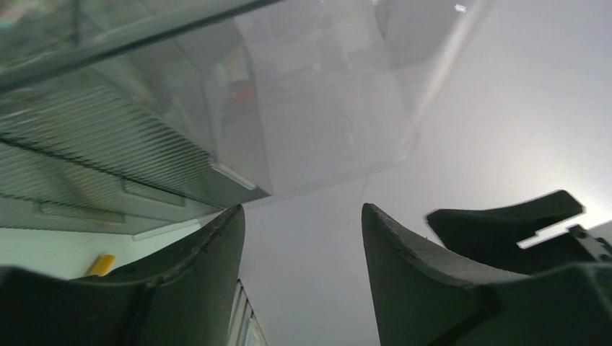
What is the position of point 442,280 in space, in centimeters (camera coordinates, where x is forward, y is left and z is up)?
(6.0, -2.6, -2.1)

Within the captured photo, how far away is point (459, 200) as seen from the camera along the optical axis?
1.813 feet

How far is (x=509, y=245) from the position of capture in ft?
0.80

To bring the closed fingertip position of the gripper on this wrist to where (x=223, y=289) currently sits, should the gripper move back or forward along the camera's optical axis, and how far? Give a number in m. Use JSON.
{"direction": "back", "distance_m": 0.050}

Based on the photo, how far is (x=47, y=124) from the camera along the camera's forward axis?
123 millimetres

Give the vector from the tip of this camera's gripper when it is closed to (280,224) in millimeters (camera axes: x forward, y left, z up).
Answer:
(412, 48, -73)

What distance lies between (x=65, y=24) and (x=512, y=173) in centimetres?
62.7

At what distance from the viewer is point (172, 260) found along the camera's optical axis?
0.08 metres

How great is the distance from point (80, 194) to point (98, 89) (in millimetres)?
96

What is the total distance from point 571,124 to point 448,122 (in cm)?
21.3

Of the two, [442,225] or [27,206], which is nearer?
[27,206]

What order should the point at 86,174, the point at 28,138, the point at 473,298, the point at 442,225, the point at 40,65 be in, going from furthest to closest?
the point at 442,225 → the point at 86,174 → the point at 28,138 → the point at 40,65 → the point at 473,298

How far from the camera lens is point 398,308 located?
0.279 feet

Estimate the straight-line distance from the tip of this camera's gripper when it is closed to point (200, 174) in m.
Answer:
0.09

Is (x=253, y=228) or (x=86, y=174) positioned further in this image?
(x=253, y=228)

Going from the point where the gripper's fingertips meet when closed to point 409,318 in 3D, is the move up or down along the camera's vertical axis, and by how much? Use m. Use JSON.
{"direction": "down", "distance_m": 0.018}

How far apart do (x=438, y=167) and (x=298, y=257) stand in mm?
300

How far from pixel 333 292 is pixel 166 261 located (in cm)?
57.3

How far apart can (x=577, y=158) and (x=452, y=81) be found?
27.4 cm

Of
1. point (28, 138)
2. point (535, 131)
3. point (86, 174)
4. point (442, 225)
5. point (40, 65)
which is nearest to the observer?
point (40, 65)

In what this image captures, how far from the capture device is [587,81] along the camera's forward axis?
0.50 m

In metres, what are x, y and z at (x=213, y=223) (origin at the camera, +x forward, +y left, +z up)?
(0.113, 0.034, -0.018)

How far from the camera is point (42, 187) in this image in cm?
16.3

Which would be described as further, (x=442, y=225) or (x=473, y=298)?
(x=442, y=225)

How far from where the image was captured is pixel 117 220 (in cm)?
23.4

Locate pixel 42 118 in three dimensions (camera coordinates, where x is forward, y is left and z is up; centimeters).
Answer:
(12.0, 10.3, 2.2)

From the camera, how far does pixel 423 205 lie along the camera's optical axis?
55.3cm
